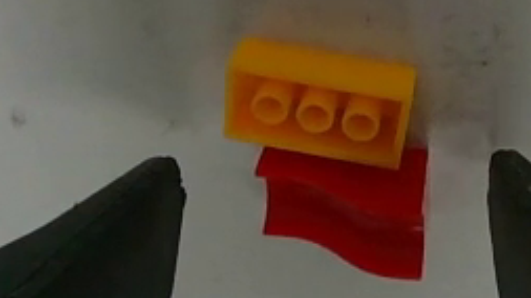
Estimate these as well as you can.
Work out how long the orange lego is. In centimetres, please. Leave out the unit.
3.2
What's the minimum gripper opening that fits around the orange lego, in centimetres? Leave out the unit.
1.8
